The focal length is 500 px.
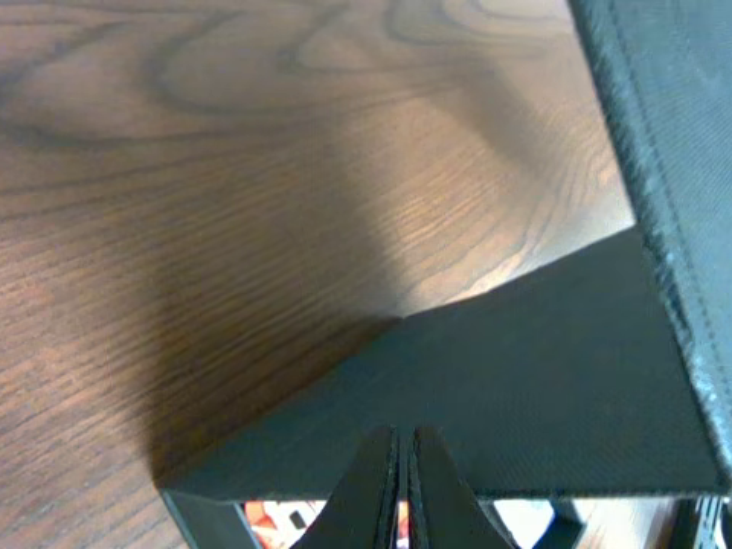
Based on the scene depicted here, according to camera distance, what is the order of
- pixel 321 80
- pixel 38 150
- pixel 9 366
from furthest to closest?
pixel 321 80, pixel 38 150, pixel 9 366

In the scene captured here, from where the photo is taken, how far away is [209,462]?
0.255 m

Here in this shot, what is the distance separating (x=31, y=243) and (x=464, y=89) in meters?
0.410

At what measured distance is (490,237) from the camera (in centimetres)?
47.4

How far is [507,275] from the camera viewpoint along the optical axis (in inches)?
18.80

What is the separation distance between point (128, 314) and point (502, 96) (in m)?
0.456

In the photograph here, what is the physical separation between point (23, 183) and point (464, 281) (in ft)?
1.043

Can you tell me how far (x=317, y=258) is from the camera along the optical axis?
34.5 cm

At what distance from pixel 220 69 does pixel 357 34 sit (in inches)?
5.75

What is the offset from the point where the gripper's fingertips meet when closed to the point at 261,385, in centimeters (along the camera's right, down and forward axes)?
(-6.7, 3.2, 20.4)

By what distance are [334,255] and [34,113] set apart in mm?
186

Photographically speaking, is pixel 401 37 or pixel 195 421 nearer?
pixel 195 421

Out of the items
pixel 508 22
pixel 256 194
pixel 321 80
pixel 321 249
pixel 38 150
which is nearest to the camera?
pixel 38 150

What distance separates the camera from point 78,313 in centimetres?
25.0

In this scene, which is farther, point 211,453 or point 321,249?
point 321,249

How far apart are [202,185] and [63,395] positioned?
136 mm

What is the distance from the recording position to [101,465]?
24.1 centimetres

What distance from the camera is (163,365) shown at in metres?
0.268

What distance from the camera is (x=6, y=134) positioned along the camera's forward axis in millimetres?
250

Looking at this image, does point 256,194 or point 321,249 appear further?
point 321,249

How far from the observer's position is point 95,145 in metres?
0.273

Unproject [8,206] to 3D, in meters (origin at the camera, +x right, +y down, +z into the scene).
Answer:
(-0.168, -0.032, 0.243)

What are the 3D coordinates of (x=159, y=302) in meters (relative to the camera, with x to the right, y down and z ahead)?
(-0.111, 0.015, 0.275)

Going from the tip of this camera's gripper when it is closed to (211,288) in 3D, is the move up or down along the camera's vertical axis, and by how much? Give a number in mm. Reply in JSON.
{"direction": "up", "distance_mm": 26}

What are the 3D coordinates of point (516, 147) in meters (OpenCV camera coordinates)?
(0.168, -0.142, 0.544)

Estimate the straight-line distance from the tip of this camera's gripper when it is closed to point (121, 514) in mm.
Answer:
206

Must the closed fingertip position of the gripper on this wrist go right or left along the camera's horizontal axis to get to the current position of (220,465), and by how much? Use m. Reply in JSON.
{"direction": "left", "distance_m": 0.074}
